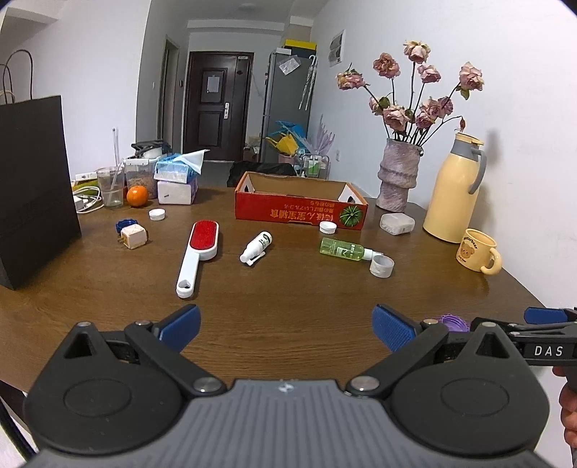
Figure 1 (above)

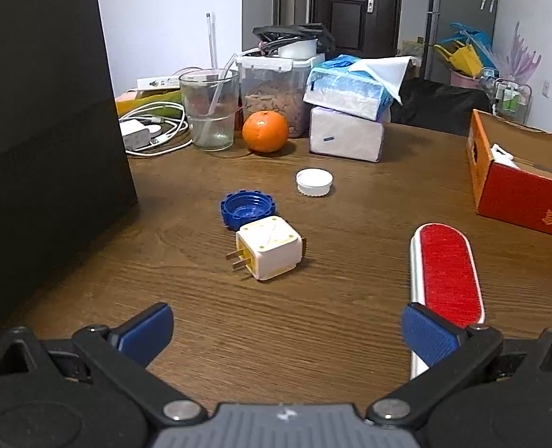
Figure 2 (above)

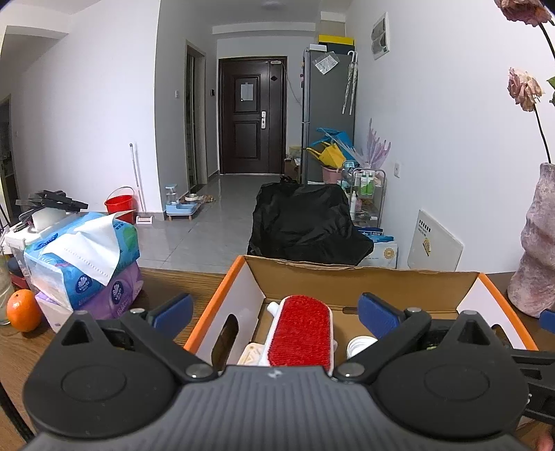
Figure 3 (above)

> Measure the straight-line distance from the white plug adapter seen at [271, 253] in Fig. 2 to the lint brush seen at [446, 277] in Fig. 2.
I get 14.4 centimeters.
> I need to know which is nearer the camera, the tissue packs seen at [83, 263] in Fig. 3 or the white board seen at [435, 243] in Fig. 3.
The nearer one is the tissue packs.
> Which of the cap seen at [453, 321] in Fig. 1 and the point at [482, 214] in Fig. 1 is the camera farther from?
Farther: the point at [482, 214] in Fig. 1
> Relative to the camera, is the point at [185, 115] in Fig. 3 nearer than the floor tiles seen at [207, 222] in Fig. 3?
no
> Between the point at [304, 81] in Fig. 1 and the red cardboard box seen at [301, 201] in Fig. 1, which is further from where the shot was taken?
The point at [304, 81] in Fig. 1 is further.
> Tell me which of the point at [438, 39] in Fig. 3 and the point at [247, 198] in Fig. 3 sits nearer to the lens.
Looks like the point at [438, 39] in Fig. 3.
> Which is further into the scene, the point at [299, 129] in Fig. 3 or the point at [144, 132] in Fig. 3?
I'd go with the point at [299, 129] in Fig. 3.
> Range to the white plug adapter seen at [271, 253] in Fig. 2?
I'd estimate 29.2 centimeters.
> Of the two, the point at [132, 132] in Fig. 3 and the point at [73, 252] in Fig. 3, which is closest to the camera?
It looks like the point at [73, 252] in Fig. 3 is nearer.
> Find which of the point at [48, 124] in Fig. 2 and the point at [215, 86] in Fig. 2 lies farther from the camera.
The point at [215, 86] in Fig. 2 is the farther one.
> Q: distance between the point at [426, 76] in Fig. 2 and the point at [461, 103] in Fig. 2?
Best guess: 161.5 centimeters.
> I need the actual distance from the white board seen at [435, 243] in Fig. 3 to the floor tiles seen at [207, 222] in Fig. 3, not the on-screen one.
approx 210.1 centimeters
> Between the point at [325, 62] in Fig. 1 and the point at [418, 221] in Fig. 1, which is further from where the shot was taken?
I think the point at [325, 62] in Fig. 1.
